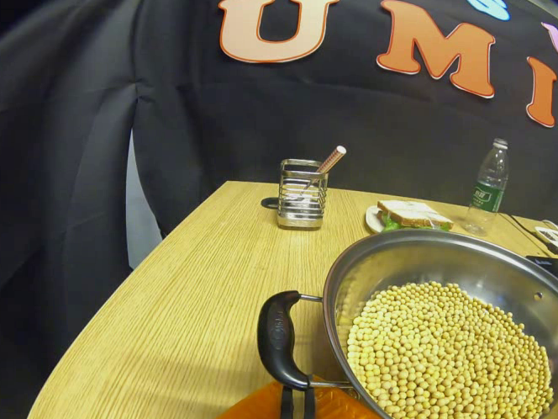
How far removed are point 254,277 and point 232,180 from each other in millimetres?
534

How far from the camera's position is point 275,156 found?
0.72m

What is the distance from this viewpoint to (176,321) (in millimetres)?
207

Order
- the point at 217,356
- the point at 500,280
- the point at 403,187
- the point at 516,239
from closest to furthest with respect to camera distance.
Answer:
1. the point at 217,356
2. the point at 500,280
3. the point at 516,239
4. the point at 403,187

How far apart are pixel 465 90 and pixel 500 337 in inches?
26.75

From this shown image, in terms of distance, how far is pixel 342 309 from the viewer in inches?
7.76

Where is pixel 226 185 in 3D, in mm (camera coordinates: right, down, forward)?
(-115, -62, 583)

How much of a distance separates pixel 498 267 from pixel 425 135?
494 mm

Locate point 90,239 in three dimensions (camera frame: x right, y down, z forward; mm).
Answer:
(-465, 62, 539)

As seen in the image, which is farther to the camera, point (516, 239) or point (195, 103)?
point (195, 103)

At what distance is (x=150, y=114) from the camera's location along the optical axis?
0.63 m

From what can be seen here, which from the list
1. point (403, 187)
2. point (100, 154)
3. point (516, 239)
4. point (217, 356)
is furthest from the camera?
point (403, 187)

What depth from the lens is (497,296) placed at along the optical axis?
21.5 centimetres

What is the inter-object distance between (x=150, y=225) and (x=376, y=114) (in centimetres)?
70.5

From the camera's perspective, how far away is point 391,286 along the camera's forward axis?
0.25 metres

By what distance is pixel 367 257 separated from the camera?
0.23m

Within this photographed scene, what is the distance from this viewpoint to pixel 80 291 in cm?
51.2

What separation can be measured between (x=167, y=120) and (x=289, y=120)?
33.3cm

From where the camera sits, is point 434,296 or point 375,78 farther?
point 375,78

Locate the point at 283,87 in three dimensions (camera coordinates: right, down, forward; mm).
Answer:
(7, -365, 635)

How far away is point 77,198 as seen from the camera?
1.656ft

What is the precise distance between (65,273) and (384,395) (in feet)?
2.27

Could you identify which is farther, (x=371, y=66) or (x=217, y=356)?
(x=371, y=66)
